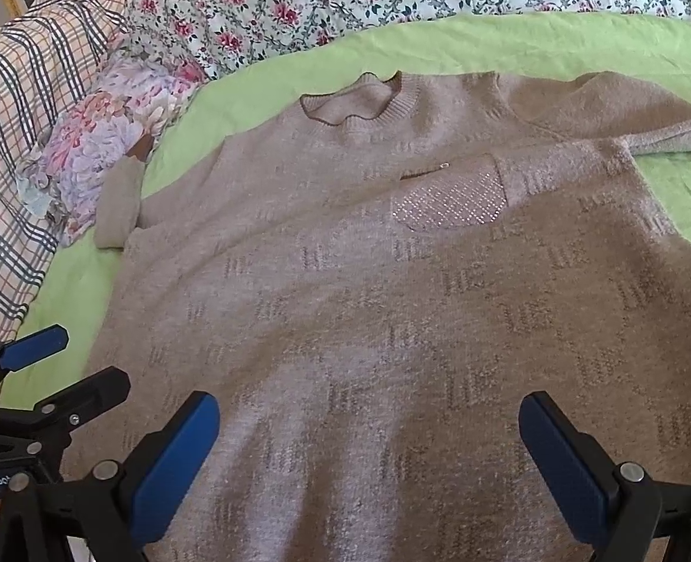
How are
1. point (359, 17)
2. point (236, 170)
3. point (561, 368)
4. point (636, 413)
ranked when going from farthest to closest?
1. point (359, 17)
2. point (236, 170)
3. point (561, 368)
4. point (636, 413)

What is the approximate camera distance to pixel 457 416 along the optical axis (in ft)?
0.508

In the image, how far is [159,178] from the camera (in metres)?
0.502

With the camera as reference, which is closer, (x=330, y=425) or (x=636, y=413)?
(x=636, y=413)

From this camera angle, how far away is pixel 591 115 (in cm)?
23.3

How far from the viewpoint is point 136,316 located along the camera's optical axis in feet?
0.925

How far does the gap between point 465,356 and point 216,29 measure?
27.23 inches

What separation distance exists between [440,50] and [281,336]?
1.381 feet

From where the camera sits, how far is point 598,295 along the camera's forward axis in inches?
6.02

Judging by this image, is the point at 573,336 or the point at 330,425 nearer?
the point at 573,336

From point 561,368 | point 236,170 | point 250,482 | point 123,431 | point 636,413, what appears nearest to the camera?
point 636,413

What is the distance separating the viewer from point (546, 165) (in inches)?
8.62

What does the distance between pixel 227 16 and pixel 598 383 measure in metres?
0.722

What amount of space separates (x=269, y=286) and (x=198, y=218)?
0.482 feet

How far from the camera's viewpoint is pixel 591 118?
23.2 cm

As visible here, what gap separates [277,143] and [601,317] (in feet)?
1.193

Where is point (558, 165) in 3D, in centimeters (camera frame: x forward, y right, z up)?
(21.5, 14.8, 8.4)

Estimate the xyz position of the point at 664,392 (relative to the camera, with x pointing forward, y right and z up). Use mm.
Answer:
(105, 137, -47)

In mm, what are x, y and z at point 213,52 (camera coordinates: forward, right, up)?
(573, -263, 443)

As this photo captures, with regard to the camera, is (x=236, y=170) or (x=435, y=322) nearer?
(x=435, y=322)

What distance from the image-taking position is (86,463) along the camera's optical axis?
8.15 inches

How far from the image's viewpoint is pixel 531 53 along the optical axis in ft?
1.118

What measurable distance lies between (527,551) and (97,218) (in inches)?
24.68
